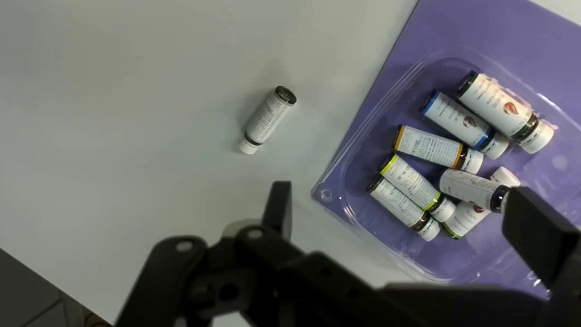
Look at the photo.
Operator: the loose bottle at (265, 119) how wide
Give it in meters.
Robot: 0.028 m
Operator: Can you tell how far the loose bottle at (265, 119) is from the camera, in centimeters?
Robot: 39.3 cm
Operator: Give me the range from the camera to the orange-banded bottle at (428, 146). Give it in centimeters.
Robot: 35.2 cm
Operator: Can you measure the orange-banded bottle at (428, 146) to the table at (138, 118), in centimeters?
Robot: 33.2 cm
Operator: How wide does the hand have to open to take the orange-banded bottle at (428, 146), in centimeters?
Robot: 2.5 cm
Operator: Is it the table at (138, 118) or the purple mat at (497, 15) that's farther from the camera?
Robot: The table
